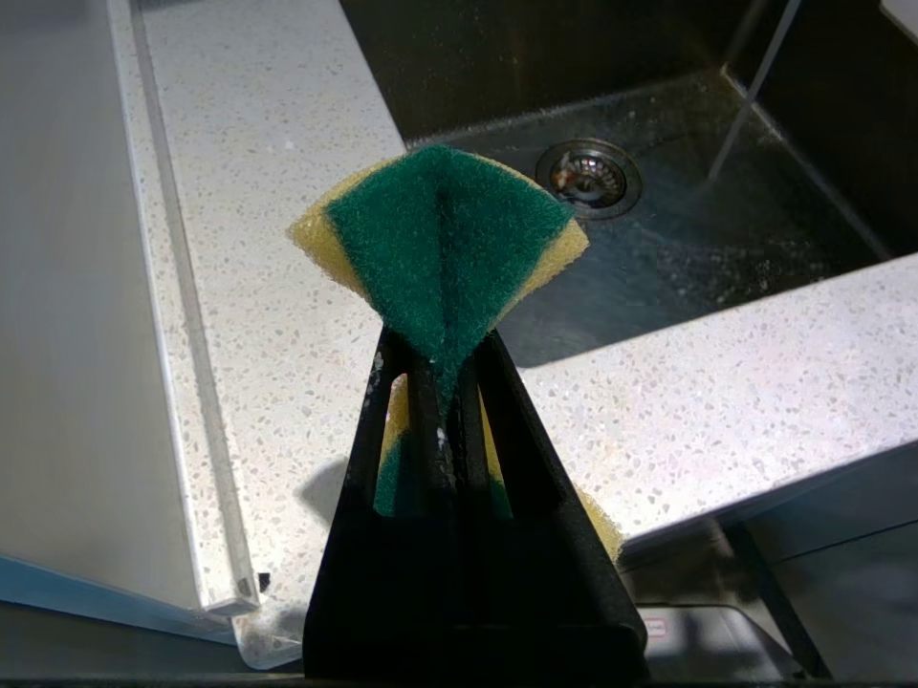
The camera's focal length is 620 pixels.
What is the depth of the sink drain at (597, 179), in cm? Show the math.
Real span ≈ 11.4 cm
Edge pixels: (555, 145), (631, 207)
Apparent span = √((631 - 555)² + (207 - 145)²) = 98 px
Distance = focal length · real span / apparent span = 620 · 11.4 / 98 = 72.1 cm
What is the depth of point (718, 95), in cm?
75.4
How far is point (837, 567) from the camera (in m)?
0.86
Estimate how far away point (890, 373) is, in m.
0.33
